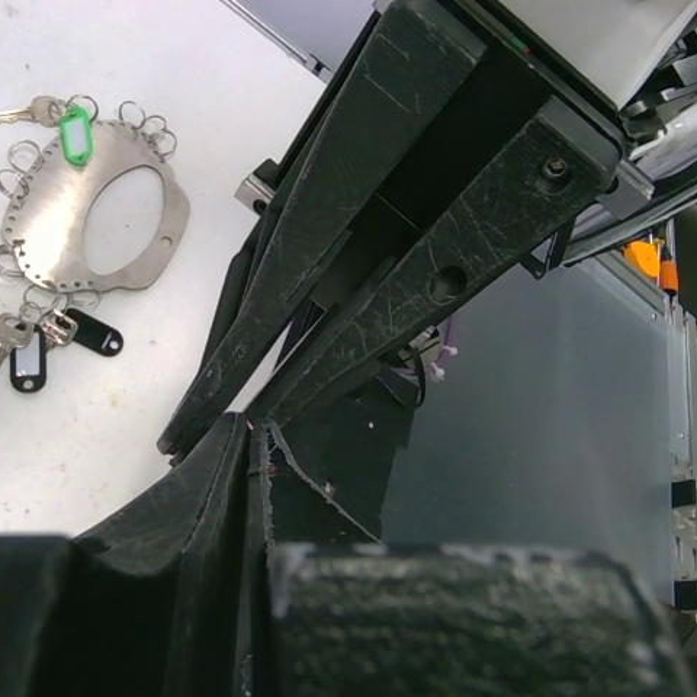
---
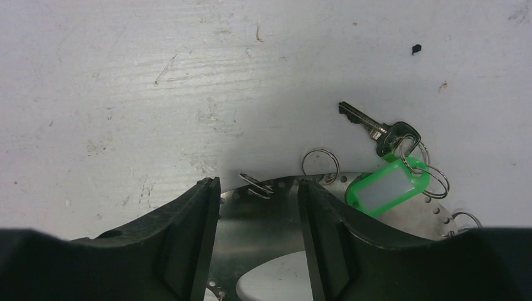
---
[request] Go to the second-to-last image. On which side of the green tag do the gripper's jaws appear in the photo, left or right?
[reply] Right
